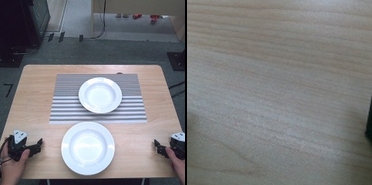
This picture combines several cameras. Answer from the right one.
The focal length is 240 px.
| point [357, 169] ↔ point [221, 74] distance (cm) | 7.1 |
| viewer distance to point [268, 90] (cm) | 11.1 |
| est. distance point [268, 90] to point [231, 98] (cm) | 1.7 |
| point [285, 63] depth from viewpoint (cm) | 11.8 |
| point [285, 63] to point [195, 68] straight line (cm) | 4.4 |
